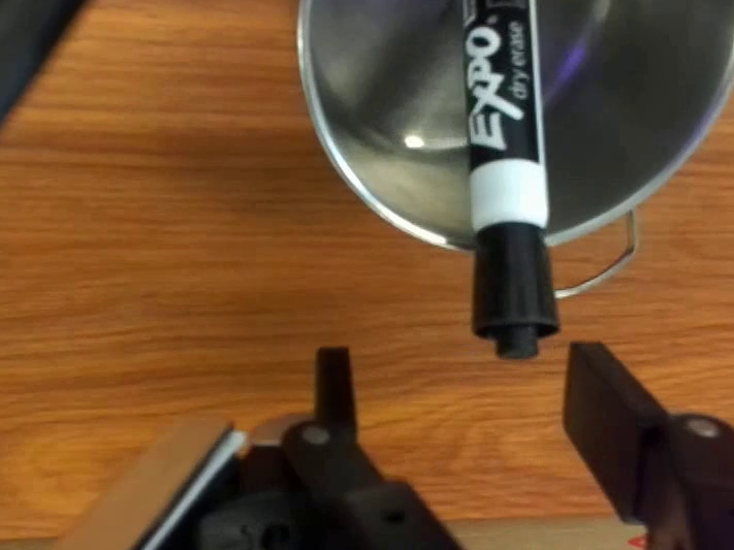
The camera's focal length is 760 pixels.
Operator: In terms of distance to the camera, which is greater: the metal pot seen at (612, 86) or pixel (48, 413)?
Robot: pixel (48, 413)
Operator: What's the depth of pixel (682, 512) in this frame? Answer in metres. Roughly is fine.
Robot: 0.10 m
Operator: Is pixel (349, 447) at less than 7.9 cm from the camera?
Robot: no
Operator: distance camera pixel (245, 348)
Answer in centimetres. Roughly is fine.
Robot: 26 cm
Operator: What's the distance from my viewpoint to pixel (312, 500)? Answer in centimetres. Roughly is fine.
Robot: 11 cm
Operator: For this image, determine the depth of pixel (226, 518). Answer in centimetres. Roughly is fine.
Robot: 10 cm
